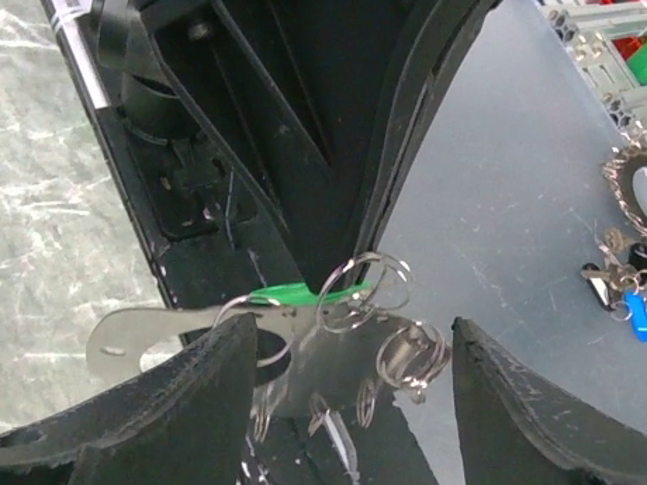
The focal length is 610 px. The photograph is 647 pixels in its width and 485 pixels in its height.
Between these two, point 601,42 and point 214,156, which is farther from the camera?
point 601,42

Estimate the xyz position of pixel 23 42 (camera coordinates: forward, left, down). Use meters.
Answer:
(0.469, 0.219, -0.147)

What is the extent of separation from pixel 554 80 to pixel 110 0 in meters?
0.475

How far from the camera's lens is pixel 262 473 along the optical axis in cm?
38.4

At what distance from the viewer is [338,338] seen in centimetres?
17.1

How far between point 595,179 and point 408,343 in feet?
1.612

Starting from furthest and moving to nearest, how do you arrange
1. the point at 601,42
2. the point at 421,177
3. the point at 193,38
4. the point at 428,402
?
the point at 601,42 → the point at 421,177 → the point at 428,402 → the point at 193,38

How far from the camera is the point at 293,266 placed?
17.66 inches

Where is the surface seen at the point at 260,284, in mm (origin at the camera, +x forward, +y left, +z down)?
(436, 43, 30)

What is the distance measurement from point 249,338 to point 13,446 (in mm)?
68

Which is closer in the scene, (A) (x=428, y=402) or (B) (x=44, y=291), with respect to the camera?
(B) (x=44, y=291)

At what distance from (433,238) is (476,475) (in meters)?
0.399

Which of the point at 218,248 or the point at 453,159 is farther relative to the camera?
the point at 453,159

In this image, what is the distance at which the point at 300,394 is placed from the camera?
0.582ft

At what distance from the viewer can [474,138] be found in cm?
56.3

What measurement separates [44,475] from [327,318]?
11.4 centimetres

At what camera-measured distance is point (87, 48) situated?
47.2cm

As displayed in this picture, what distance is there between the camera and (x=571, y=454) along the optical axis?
6.6 cm

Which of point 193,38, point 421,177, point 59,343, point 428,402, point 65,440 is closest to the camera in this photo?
point 65,440

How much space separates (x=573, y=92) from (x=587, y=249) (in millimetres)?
196

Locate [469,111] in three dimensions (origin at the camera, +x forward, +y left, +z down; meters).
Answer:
(0.577, -0.141, -0.126)

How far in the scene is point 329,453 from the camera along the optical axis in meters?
0.399

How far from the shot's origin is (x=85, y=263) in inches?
16.18
